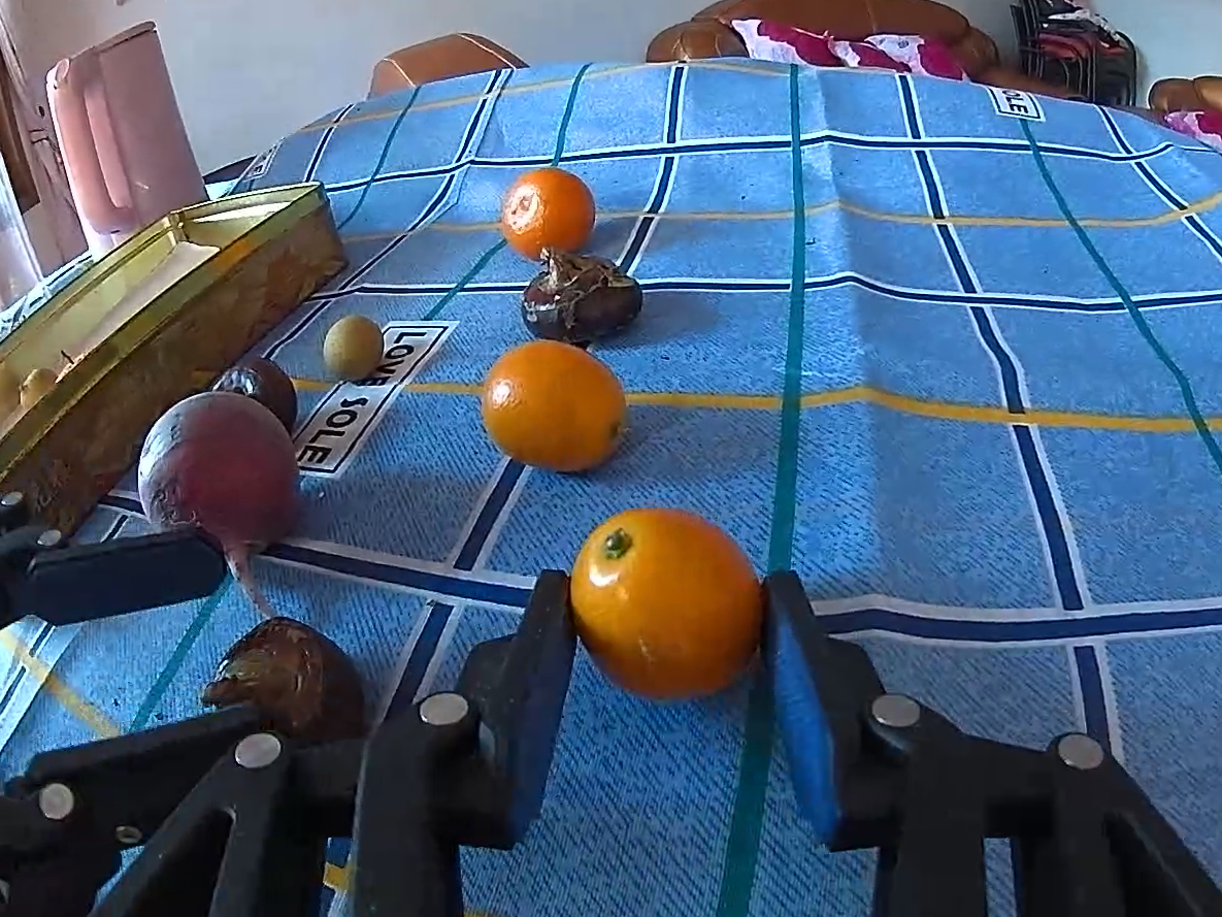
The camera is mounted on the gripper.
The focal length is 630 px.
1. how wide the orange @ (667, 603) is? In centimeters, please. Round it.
It measures about 3 centimeters.
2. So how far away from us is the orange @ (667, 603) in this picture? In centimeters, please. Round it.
10 centimeters.
